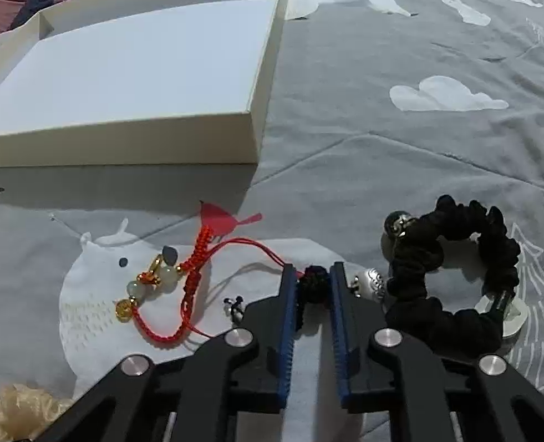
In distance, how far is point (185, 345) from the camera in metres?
0.129

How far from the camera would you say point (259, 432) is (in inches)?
4.28

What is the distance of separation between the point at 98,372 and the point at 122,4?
0.359 metres

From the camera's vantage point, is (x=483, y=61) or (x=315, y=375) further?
(x=483, y=61)

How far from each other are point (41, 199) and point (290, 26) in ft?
0.741

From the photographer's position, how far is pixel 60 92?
240mm

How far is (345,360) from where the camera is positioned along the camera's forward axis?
74 millimetres

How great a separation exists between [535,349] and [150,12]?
415 millimetres

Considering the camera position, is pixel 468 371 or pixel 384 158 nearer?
pixel 468 371

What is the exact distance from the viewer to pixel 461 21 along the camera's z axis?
0.233 metres

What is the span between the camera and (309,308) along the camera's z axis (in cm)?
13.2

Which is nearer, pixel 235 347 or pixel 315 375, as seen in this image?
pixel 235 347

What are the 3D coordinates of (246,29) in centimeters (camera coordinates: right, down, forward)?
(-2.4, -15.6, 24.9)

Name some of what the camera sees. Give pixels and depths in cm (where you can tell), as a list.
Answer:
- black scrunchie [454,280]: 12.8 cm
- silver bead [369,283]: 13.3 cm
- cream scrunchie [22,416]

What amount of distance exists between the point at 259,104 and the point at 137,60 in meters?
0.152

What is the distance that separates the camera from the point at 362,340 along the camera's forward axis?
7.9cm

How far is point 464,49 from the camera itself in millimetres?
211

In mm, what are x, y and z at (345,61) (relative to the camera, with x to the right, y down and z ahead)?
(49, -109, 213)
